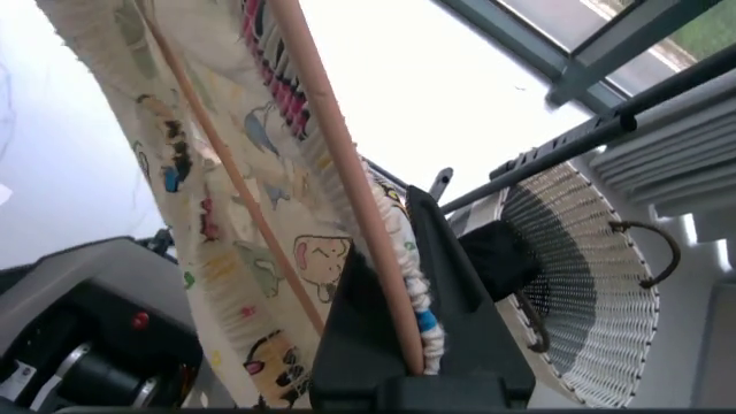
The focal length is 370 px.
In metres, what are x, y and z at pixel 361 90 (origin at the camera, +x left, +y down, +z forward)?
(0.012, -0.373, 1.201)

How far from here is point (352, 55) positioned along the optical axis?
1.216 metres

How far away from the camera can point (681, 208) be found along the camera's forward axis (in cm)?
124.4

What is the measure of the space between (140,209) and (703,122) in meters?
1.510

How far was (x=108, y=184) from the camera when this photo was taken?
3.248 ft

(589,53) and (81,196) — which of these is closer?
(81,196)

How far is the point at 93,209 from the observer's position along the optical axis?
3.177ft

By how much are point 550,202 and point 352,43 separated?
788 millimetres

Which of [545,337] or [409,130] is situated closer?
[545,337]

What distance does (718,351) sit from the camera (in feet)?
4.099

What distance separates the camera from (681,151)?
3.509ft

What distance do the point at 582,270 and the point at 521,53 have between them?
2.693 ft

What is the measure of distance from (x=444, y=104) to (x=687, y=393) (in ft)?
4.138

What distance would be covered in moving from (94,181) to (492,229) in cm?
100.1

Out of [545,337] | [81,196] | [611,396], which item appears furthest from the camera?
[81,196]

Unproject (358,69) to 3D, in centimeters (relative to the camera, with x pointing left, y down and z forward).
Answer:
(2.3, -44.3, 121.1)

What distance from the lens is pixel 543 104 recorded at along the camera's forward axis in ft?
4.393

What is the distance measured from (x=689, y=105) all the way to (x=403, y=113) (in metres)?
0.776

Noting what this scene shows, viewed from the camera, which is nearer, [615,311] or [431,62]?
[615,311]

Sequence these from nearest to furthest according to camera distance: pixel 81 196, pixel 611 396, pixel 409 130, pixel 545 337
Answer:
1. pixel 545 337
2. pixel 611 396
3. pixel 81 196
4. pixel 409 130

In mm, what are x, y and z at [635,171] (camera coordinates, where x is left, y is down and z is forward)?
(-886, -114, 1219)

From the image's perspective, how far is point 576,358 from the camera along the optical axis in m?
0.850

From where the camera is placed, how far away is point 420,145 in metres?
1.208
